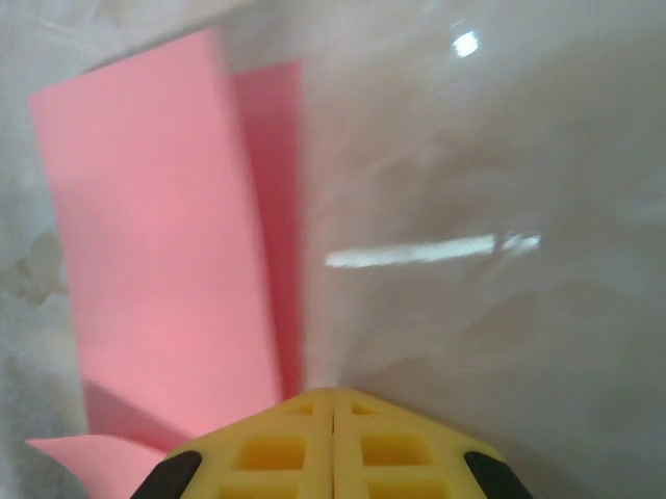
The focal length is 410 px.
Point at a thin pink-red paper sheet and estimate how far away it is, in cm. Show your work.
Position in the image: (162, 184)
Opposite edges: (165, 46), (165, 450)
Apparent span = 450 − 46 = 404 px
True span ≈ 12.4 cm
Distance from the camera = focal length × true span / apparent span = 410 × 12.4 / 404 = 12.6 cm
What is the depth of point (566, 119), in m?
0.068
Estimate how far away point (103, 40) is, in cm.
12.9
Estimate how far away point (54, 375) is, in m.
0.164
